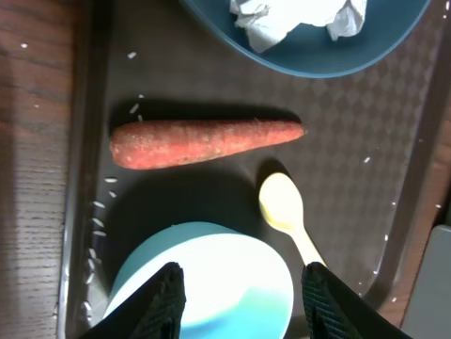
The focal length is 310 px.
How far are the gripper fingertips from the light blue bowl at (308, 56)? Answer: Approx. 14.3 cm.
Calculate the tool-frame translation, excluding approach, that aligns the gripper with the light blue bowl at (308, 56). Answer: Right: 4.1 cm, then up: 5.3 cm.
